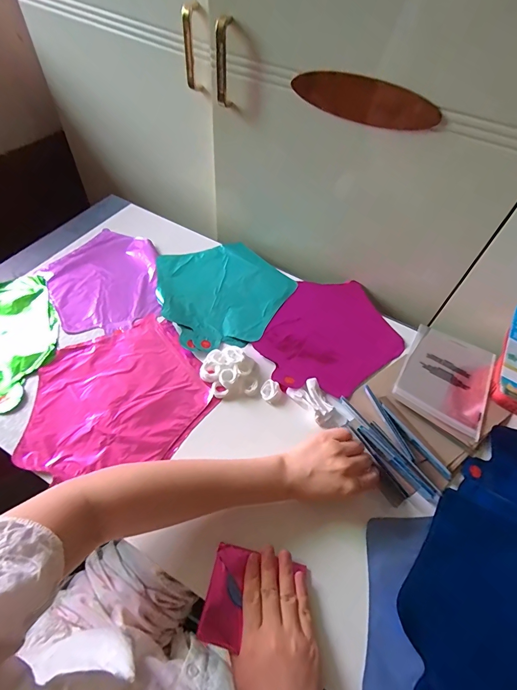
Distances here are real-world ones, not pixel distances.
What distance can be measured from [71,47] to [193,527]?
1.191 metres

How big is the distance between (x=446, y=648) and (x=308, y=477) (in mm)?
209

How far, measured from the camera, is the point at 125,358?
530 mm

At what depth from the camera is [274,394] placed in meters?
0.505

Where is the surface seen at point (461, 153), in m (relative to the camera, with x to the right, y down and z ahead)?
(0.342, -0.323, 0.594)

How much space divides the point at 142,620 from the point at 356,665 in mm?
279

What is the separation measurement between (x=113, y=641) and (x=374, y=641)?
27.9 centimetres

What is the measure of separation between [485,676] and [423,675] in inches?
2.44

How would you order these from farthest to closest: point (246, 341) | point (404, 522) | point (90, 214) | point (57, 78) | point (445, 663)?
1. point (57, 78)
2. point (90, 214)
3. point (246, 341)
4. point (404, 522)
5. point (445, 663)

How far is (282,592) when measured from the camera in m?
0.359

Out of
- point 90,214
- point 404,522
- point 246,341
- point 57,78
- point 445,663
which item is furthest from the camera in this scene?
point 57,78

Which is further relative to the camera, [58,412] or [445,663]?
[58,412]

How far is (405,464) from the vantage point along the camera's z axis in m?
0.444

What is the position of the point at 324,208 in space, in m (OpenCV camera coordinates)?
(0.154, -0.320, 0.826)

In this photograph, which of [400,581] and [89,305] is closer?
[400,581]

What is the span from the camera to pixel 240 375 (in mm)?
505

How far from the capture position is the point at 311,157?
0.754 meters

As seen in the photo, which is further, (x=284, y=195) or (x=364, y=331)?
(x=284, y=195)

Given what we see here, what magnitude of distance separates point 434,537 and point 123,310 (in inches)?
21.43

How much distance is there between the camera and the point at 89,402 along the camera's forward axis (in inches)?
19.08

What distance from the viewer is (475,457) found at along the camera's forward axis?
0.472 m

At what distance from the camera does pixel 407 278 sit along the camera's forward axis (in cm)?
66.1

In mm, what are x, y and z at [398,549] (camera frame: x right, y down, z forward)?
(160, 234, 404)
